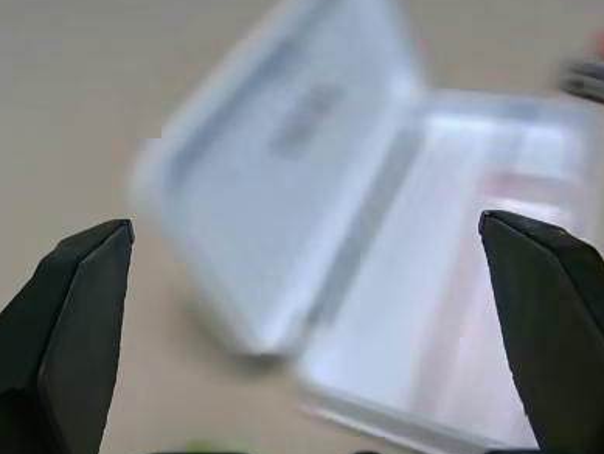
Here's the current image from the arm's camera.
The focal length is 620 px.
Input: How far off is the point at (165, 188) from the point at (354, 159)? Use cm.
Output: 12.5 centimetres.
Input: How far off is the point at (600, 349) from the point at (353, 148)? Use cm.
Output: 20.8 centimetres.
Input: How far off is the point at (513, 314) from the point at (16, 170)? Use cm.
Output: 31.6 centimetres.
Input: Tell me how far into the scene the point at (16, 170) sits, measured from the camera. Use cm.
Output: 34.8 centimetres.
